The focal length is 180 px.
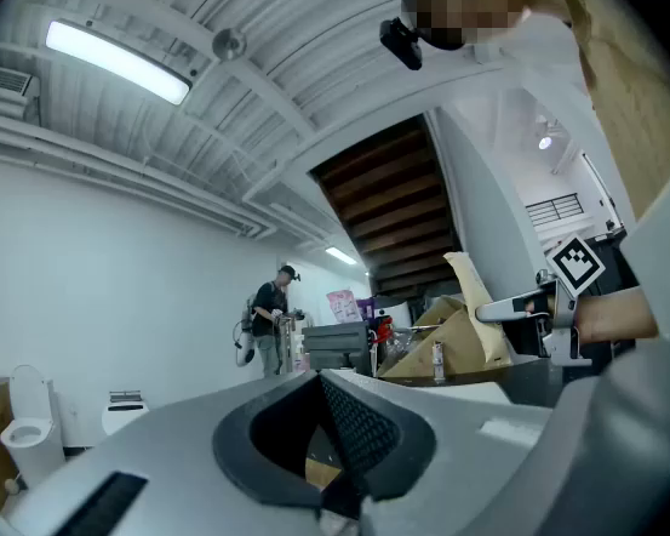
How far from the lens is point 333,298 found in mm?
1315

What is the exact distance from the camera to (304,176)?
1870 mm

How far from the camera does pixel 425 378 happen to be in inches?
27.88

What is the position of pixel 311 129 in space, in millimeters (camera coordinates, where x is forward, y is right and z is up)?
(1416, -189, 1254)

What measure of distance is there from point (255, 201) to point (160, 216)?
1.177 meters

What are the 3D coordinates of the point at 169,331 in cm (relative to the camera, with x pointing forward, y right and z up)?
(141.2, -173.1, -65.7)

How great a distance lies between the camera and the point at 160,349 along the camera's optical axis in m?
1.278

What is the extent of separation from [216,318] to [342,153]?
8.005ft

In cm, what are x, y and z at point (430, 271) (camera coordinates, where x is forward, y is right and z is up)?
(266.9, 148.3, -3.8)

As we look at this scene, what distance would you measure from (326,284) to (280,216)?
208.6cm

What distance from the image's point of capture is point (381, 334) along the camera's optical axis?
1.068 meters

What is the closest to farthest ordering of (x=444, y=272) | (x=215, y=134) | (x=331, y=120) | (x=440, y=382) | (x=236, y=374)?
(x=440, y=382)
(x=215, y=134)
(x=331, y=120)
(x=236, y=374)
(x=444, y=272)

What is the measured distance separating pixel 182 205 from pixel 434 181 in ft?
9.503

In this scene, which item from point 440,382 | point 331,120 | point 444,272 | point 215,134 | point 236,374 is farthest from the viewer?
point 444,272

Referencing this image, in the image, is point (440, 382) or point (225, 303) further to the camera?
point (225, 303)

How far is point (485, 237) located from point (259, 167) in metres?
2.479

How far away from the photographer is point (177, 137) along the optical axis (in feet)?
3.995

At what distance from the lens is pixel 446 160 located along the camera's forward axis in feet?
5.780

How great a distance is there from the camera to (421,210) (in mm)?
2038

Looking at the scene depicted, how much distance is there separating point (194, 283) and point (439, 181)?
300.8 cm

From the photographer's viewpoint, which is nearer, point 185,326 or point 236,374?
point 185,326

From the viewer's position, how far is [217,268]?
2.098m

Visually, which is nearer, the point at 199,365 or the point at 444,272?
the point at 199,365
